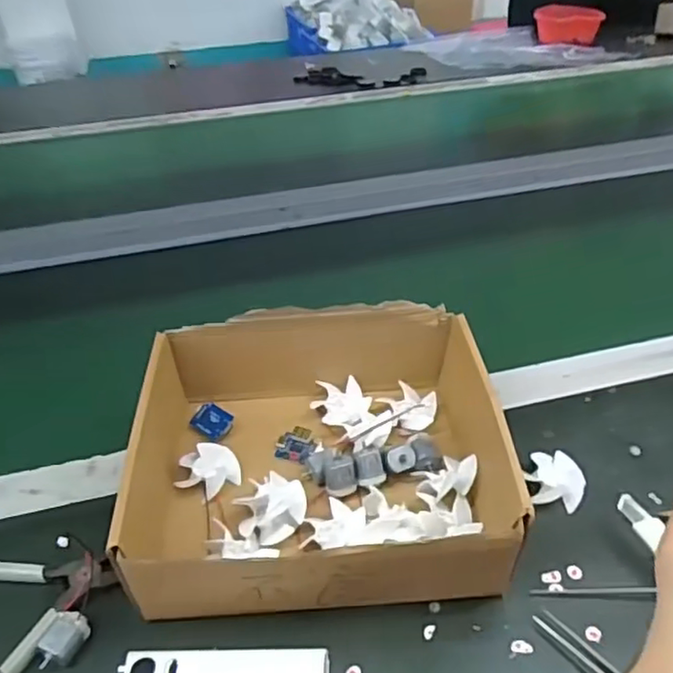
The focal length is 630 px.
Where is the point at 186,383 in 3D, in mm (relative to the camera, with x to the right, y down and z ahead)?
(-109, 34, 456)

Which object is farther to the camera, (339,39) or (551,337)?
(339,39)

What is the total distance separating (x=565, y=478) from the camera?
1.321 ft

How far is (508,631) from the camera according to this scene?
33.8 centimetres

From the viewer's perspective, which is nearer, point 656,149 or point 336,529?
point 336,529

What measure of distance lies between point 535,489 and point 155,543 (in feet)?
0.775

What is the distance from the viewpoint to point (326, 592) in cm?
33.3

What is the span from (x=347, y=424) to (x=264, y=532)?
9.6cm

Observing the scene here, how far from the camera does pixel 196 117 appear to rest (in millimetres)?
967

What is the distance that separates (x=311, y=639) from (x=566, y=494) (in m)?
0.180

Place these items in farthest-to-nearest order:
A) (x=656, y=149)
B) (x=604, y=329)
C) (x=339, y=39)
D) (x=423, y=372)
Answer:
(x=339, y=39)
(x=604, y=329)
(x=656, y=149)
(x=423, y=372)

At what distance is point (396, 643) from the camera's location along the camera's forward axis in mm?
336

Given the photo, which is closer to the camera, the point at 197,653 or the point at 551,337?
the point at 197,653

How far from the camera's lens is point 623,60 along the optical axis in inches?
43.10

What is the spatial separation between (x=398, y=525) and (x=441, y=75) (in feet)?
3.051

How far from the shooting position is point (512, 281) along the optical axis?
101.9 centimetres

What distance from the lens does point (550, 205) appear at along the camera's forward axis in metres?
0.956

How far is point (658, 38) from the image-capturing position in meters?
1.228

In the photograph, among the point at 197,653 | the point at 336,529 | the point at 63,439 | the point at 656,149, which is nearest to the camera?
the point at 197,653

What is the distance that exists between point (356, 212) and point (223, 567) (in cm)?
50.5

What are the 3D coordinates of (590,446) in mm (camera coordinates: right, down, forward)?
(174, 76, 432)

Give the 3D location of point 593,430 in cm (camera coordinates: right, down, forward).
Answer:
(18.1, 6.6, 44.4)

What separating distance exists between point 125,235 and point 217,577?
0.544 meters
